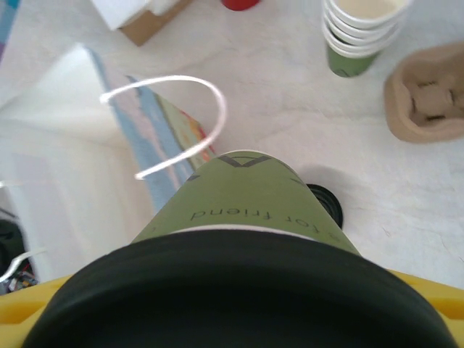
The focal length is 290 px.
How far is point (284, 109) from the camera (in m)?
0.457
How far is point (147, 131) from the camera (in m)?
0.268
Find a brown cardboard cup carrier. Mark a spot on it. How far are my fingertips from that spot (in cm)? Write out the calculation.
Where the fingertips would meet: pixel (233, 282), depth ≈ 9.3 cm
Brown cardboard cup carrier: pixel (424, 88), depth ≈ 36.3 cm
Forward = object depth - fingertip depth = 36.3 - 9.3 = 27.0 cm
Right of the fingertips ≈ 25.0 cm
Down from the fingertips ≈ -14.6 cm
Straight-line distance = sqrt(forward^2 + right^2 + down^2) = sqrt(27.0^2 + 25.0^2 + (-14.6)^2) = 39.6 cm
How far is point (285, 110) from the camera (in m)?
0.457
